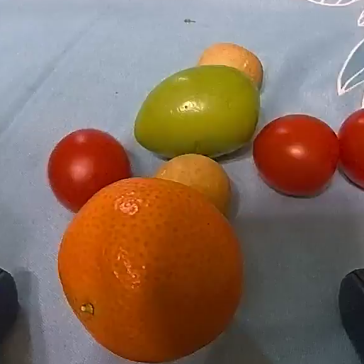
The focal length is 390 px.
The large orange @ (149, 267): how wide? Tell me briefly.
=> The large orange @ (149, 267) has a width of 4.2cm.
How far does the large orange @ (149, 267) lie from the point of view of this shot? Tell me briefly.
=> The camera is separated from the large orange @ (149, 267) by 7.8cm.
